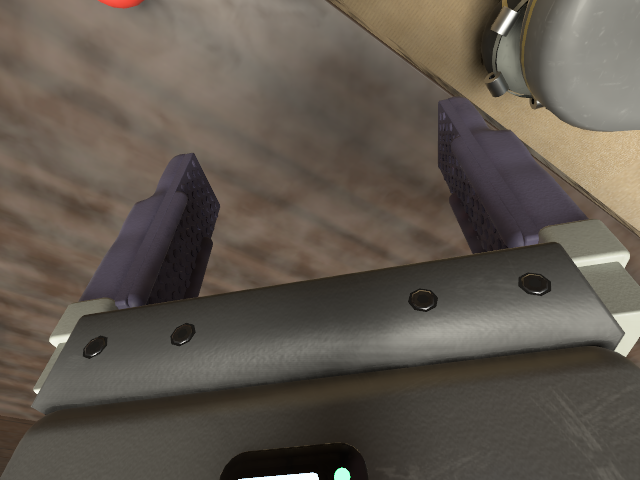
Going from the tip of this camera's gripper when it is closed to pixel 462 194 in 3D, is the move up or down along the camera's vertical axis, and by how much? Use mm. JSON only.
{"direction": "down", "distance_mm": 18}

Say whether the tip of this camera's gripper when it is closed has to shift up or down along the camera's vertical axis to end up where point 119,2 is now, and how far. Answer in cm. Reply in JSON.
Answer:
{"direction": "up", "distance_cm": 10.5}

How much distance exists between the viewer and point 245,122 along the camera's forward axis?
29.7 centimetres

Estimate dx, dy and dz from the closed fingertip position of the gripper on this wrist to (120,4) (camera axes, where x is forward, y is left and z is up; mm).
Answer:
(66, 117, 105)

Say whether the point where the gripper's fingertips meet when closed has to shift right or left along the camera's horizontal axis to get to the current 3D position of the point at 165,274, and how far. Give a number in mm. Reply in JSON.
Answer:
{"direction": "left", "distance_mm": 46}

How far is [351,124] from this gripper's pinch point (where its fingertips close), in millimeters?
166

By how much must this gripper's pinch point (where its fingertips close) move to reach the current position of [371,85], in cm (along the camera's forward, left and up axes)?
(13.1, -4.0, 8.5)

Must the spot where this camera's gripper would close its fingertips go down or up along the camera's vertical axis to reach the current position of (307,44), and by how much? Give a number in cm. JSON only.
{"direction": "up", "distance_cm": 10.5}

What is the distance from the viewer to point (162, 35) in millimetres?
253

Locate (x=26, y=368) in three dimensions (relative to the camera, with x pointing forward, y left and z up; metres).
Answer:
(0.539, 0.430, -0.188)

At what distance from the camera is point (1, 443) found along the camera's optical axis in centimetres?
193.6

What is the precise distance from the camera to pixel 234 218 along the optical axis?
36.4 centimetres

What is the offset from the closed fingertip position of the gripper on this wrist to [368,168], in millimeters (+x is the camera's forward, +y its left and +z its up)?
(180, -44, 31)

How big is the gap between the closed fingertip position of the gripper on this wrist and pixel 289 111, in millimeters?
160

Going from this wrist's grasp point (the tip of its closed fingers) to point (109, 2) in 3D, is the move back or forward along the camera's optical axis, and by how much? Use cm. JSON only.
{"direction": "forward", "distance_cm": 6.4}

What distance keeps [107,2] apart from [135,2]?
0.015m

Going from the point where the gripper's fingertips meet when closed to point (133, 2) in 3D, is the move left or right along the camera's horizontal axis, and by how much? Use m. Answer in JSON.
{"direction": "left", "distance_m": 0.110}

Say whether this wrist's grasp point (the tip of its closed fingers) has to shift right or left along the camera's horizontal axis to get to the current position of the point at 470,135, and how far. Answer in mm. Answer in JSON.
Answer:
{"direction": "right", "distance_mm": 47}
